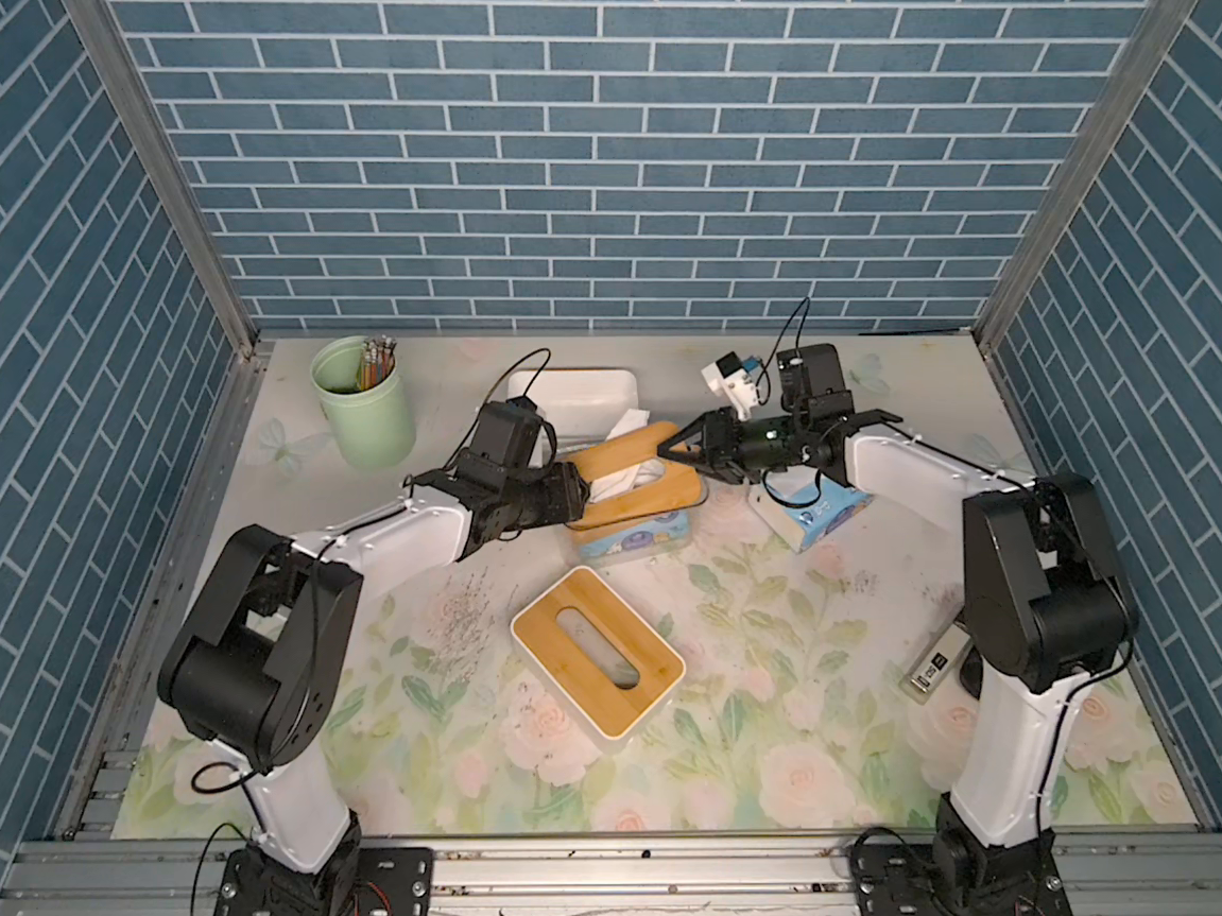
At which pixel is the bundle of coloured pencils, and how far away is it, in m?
(377, 355), 0.958 m
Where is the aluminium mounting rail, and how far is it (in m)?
(51, 897), 0.760 m
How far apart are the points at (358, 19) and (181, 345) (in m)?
0.52
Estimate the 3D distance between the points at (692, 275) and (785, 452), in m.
0.42
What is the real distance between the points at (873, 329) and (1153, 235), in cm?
41.5
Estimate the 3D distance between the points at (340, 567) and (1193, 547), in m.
0.90
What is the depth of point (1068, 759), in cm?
83.5
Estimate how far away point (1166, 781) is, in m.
0.82
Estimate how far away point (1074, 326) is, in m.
1.07
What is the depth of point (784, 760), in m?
0.84
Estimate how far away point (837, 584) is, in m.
0.96
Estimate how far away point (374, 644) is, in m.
0.92
